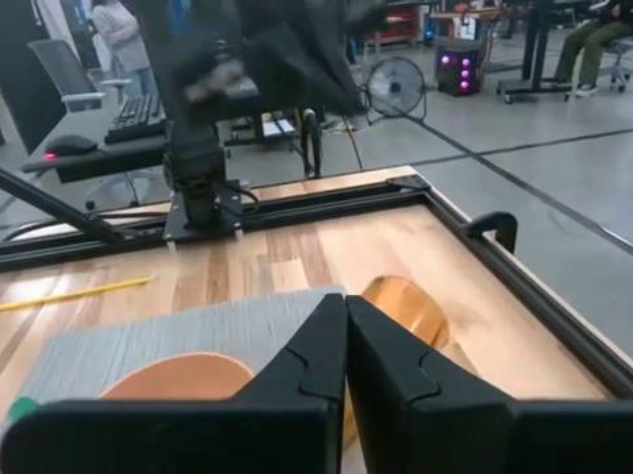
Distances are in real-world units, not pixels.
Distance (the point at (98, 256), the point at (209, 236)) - 6 inches
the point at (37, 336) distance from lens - 18 inches
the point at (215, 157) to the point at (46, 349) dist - 12 inches
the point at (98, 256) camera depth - 23 inches
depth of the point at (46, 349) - 17 inches
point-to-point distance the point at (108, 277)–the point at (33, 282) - 4 inches
